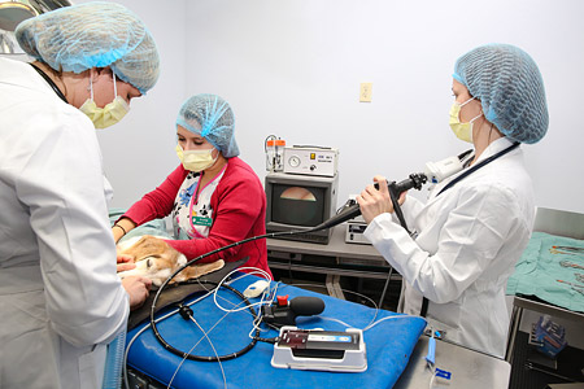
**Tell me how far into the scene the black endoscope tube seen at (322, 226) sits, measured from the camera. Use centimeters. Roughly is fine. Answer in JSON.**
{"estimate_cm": 109}

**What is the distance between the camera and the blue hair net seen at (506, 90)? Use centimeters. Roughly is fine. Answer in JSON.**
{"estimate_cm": 106}

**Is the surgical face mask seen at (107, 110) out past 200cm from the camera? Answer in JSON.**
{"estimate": false}

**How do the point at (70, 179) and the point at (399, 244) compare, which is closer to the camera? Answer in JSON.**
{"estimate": "point at (70, 179)"}

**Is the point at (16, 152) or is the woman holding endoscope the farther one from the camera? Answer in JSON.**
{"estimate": "woman holding endoscope"}

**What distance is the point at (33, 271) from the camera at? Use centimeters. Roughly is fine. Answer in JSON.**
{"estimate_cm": 80}

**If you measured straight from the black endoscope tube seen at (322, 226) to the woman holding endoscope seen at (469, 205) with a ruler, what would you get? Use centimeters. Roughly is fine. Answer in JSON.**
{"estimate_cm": 37}

